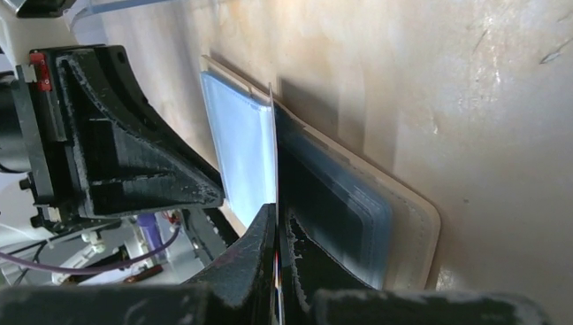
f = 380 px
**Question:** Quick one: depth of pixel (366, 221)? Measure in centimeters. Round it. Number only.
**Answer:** 12

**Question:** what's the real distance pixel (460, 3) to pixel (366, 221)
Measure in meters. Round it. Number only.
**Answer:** 0.07

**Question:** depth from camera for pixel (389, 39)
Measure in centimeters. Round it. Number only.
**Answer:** 9

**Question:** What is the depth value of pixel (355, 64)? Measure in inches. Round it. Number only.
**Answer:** 4

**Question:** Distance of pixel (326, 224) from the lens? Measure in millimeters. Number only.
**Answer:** 140

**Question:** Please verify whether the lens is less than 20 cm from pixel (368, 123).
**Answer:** Yes.

